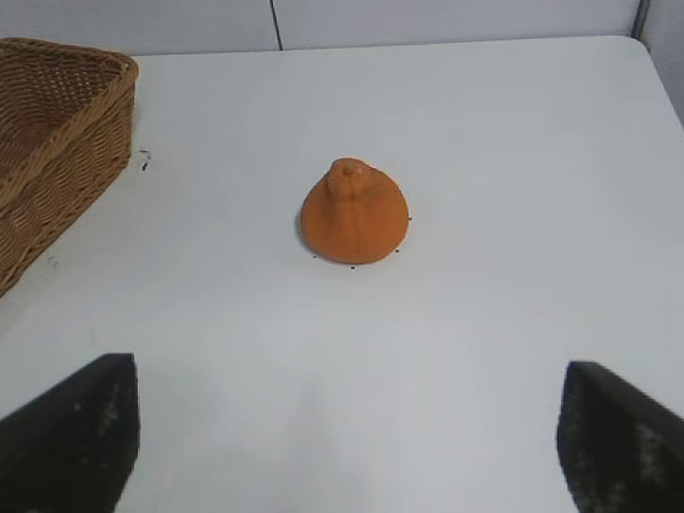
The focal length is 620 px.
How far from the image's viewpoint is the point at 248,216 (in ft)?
1.709

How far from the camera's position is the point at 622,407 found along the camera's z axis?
0.327 ft

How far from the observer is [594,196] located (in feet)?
1.657

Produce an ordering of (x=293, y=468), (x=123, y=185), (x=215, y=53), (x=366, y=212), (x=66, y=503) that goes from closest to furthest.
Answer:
(x=66, y=503) → (x=293, y=468) → (x=366, y=212) → (x=123, y=185) → (x=215, y=53)

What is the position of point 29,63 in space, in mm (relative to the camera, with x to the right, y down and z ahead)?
(-285, -176, 577)

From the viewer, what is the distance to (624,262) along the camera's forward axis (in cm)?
45.8

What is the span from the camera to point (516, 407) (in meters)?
0.388

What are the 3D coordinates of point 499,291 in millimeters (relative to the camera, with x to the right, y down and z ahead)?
(113, 25, 449)

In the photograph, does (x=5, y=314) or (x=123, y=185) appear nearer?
(x=5, y=314)

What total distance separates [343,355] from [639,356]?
19.1 centimetres

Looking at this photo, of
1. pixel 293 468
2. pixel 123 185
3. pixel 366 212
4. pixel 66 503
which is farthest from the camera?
pixel 123 185

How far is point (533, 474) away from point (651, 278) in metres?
0.177

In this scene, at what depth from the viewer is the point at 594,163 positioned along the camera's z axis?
53.2 cm

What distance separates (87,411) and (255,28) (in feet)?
2.128

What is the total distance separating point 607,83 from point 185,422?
0.495 metres

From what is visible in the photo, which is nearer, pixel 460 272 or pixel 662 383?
pixel 662 383

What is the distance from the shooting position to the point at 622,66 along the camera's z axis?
0.625 meters

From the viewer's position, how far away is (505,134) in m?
0.567

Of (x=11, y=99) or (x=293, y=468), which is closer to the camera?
(x=293, y=468)

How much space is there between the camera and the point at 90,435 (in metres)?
0.102

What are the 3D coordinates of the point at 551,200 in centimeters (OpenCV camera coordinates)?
(17.0, -4.6, 50.7)

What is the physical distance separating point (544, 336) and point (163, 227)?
0.310 metres

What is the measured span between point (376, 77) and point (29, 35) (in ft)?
1.292
